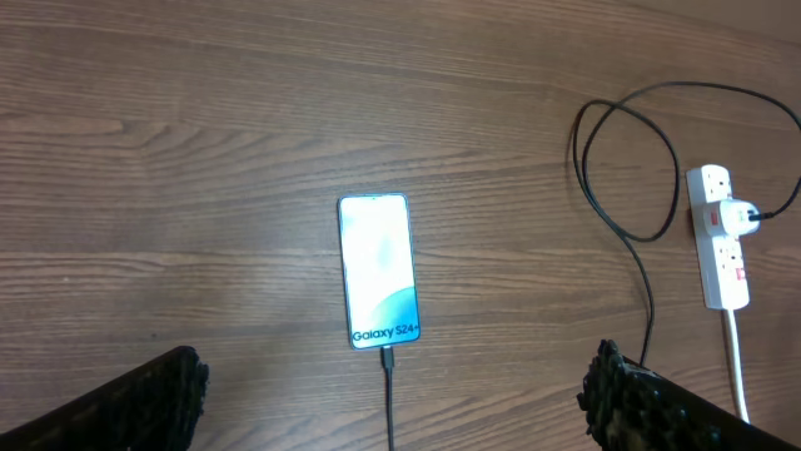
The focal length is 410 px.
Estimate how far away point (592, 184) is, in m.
0.55
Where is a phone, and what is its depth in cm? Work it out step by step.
Pixel: (373, 213)
Endpoints: (371, 194), (386, 344)
Size in pixels = sqrt((386 - 371)**2 + (344 - 194)**2) = 151 px
Actual size ~ 15.7 cm
Distance from the camera = focal length * actual size / size in pixels = 410 * 15.7 / 151 = 42.6 cm
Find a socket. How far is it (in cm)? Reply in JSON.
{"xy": [721, 263], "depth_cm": 56.6}
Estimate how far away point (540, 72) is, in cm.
54.3
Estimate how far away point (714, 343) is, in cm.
57.6
